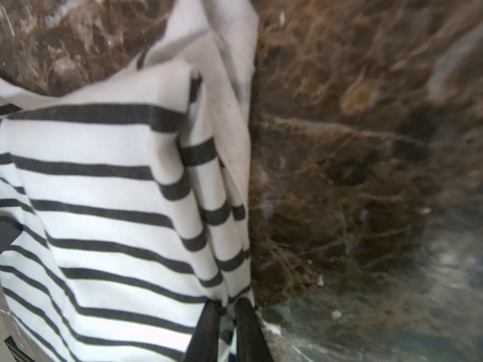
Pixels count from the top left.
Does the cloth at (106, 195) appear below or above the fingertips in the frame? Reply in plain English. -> In the frame, the cloth at (106, 195) is above the fingertips.
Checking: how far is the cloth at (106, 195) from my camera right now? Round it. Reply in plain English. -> From the viewpoint of this photo, the cloth at (106, 195) is 8 centimetres away.
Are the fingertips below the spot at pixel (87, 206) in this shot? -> Yes.
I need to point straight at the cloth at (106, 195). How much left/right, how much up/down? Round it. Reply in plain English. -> The alignment correction needed for the cloth at (106, 195) in the gripper frame is 5 centimetres left and 5 centimetres up.
